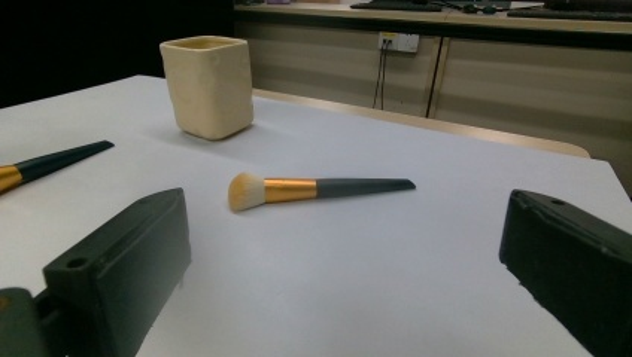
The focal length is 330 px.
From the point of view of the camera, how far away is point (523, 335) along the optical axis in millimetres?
183

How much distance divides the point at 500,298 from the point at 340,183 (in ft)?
0.493

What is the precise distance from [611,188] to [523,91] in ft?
3.902

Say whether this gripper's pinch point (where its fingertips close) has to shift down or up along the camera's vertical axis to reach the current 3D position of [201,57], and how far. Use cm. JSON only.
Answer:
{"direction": "up", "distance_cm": 13.5}

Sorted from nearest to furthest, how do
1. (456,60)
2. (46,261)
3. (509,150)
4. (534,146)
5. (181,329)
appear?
1. (181,329)
2. (46,261)
3. (509,150)
4. (534,146)
5. (456,60)

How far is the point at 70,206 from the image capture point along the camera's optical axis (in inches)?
11.15

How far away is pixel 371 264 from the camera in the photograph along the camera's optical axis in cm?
22.9

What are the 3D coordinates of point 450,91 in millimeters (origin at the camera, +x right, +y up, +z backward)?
(595, 381, -1417)

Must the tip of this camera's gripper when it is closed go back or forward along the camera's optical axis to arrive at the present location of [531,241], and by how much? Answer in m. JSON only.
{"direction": "back", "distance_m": 0.034}

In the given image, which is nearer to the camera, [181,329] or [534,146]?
[181,329]

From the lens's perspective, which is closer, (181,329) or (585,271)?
(585,271)

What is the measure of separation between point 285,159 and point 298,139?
58 millimetres

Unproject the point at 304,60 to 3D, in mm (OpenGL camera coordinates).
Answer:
(-52, 585, -1603)

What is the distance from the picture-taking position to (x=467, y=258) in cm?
23.4

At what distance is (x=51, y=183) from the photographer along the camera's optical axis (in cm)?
31.4

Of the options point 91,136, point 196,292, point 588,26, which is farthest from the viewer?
point 588,26

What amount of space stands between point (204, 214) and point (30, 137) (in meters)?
0.304

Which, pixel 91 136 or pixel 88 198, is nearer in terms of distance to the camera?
pixel 88 198

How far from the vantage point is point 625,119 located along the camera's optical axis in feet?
3.990

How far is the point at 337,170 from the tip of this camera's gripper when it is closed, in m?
0.231

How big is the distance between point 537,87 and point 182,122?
1396 mm

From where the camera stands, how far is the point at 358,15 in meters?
1.180

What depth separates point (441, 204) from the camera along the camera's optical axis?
29.2 cm

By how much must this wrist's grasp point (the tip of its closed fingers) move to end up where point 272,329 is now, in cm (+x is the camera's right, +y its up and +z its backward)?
(-3.4, -8.1, -7.3)

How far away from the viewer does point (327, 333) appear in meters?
0.183

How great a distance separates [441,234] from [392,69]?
1.343 meters

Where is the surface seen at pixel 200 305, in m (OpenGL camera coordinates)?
(-0.071, -0.079, -0.199)
